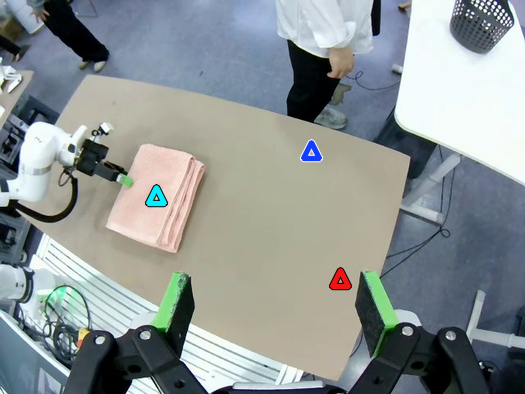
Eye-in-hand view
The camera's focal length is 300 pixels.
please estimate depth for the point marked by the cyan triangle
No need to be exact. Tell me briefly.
Roughly 708 mm.
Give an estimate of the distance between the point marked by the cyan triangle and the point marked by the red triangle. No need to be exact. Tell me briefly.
Close to 490 mm.
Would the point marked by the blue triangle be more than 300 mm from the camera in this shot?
Yes
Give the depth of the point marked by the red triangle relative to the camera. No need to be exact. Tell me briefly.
Roughly 664 mm from the viewpoint.
